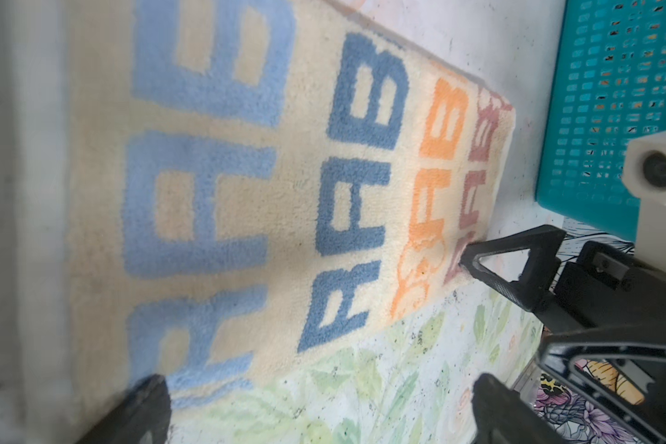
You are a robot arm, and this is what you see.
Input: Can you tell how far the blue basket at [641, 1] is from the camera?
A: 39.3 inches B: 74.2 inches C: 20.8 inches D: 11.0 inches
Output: D
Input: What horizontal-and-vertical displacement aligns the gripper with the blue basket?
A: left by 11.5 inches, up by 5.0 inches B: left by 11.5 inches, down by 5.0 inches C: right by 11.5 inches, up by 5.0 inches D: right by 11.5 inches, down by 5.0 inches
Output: C
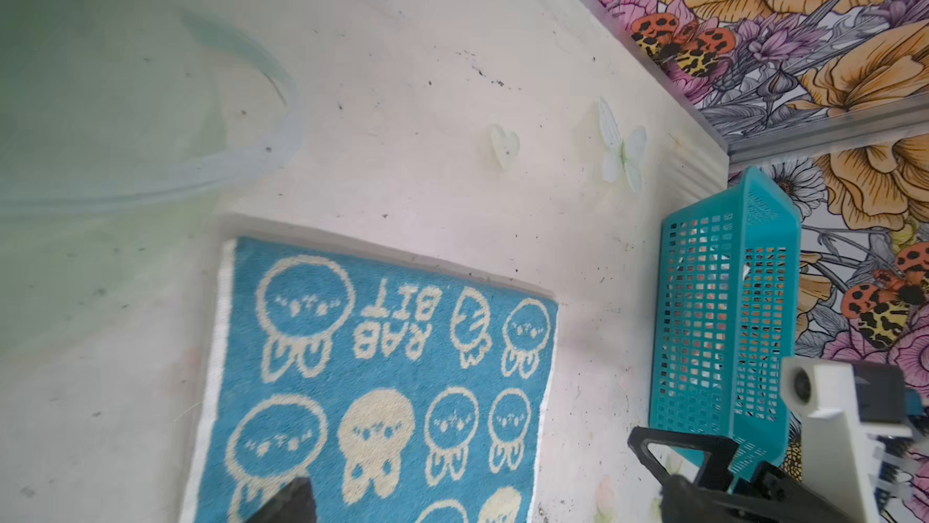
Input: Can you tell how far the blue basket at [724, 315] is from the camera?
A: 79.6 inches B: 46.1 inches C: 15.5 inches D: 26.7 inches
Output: C
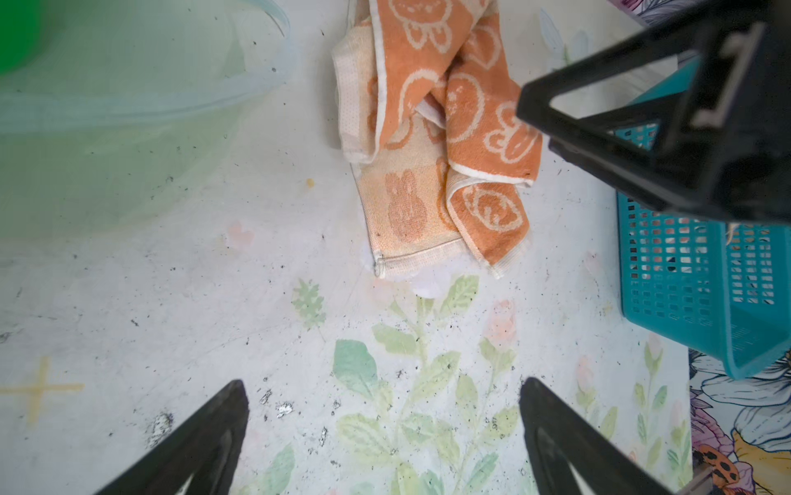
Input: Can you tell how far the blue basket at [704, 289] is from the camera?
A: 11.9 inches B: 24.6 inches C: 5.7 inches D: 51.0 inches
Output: A
